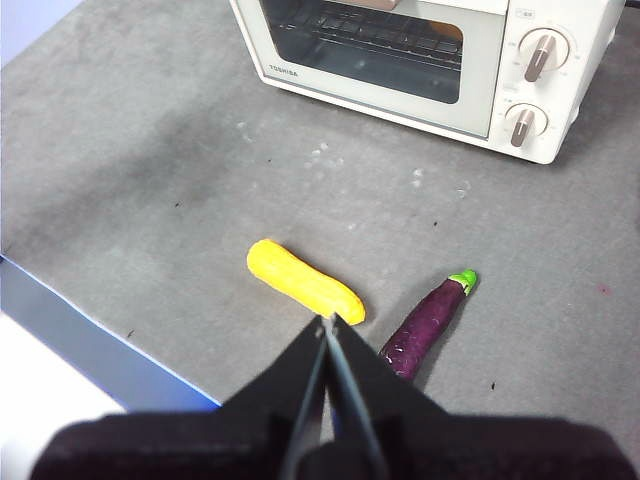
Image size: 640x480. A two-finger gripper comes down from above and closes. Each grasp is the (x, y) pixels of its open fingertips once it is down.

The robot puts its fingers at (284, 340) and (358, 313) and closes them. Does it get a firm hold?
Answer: No

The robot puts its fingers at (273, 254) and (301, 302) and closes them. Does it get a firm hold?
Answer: No

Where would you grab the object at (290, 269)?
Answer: [[290, 312], [324, 269]]

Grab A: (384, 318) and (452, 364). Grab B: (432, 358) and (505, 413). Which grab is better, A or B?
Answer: A

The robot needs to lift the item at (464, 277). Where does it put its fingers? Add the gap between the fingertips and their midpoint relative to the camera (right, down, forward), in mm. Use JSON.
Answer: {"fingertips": [[407, 304], [459, 335]], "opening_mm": 52, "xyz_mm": [92, 72, 400]}

